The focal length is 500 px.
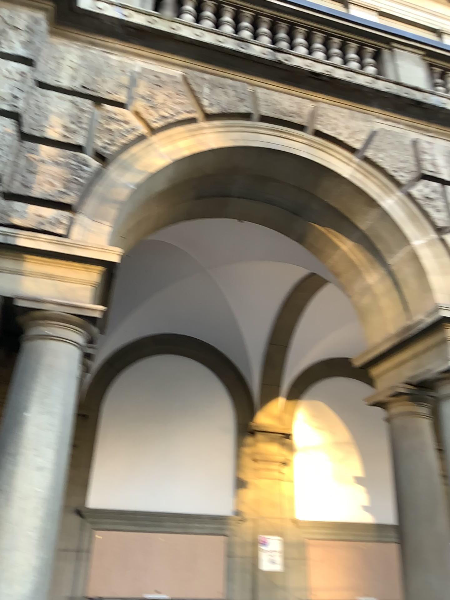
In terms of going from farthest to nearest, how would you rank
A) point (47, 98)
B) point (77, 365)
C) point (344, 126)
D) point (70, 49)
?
point (344, 126), point (70, 49), point (47, 98), point (77, 365)

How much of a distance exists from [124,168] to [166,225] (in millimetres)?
1171

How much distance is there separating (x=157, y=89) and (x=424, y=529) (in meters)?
4.01

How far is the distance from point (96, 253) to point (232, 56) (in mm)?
2372

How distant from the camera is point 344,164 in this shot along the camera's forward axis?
429cm

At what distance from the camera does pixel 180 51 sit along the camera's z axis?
167 inches

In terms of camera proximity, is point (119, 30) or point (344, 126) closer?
point (119, 30)

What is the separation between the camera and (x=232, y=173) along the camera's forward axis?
4391mm

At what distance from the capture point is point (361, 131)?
438 cm

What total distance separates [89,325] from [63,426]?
0.64m

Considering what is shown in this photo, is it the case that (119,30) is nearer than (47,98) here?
No

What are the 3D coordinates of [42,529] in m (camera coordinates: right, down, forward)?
(-0.92, 1.19, 2.52)

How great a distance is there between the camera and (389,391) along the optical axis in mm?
4375

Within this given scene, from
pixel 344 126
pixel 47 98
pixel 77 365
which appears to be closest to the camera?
pixel 77 365

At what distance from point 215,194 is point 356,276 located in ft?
5.17

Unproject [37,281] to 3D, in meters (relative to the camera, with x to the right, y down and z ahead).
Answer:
(-1.15, -0.08, 3.07)

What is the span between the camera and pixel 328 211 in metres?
4.64

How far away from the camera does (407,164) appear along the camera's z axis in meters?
4.36

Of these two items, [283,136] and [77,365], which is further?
[283,136]

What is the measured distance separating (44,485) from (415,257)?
126 inches

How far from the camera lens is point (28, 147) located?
3.34 meters

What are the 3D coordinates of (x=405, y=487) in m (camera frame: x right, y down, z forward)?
(1.47, 1.58, 4.04)

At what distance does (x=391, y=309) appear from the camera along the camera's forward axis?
4508 mm
